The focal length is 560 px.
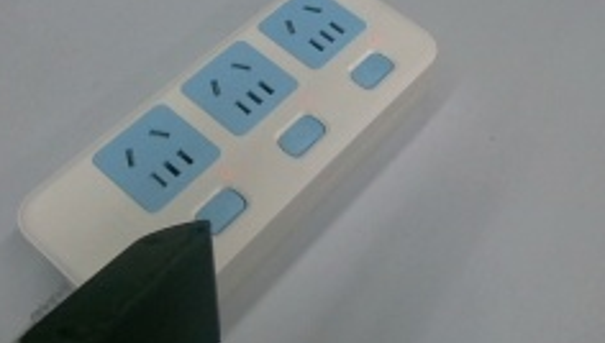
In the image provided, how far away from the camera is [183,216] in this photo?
0.205m

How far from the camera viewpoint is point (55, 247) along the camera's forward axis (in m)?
0.203

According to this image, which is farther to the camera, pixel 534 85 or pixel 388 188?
pixel 534 85

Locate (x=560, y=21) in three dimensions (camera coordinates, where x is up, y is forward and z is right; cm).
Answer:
(7.8, 27.7, 13.3)

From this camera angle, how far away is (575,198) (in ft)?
0.758

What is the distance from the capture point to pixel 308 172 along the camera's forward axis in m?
0.212

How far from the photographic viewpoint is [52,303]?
0.728 ft

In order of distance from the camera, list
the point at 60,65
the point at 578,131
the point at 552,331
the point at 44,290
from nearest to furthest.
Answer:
the point at 552,331 → the point at 44,290 → the point at 578,131 → the point at 60,65

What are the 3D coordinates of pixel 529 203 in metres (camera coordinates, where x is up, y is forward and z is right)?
(-0.014, 0.231, 0.099)

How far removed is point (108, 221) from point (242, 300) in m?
0.056

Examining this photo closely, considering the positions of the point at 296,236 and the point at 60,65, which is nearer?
the point at 296,236

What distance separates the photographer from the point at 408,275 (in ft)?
0.721

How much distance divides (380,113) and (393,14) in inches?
2.01

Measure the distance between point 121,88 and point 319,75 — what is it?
95mm

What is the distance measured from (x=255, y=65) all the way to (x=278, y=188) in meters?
0.055

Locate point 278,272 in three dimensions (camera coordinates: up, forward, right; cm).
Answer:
(-4.0, 22.4, -0.9)

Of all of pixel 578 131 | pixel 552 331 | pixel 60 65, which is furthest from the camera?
pixel 60 65

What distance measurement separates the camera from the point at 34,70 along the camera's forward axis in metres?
0.275

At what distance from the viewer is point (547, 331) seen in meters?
0.205

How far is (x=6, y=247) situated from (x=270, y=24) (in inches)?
5.41

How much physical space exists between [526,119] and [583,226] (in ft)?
0.189

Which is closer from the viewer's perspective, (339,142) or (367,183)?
(339,142)

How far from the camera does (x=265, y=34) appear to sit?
0.241 m
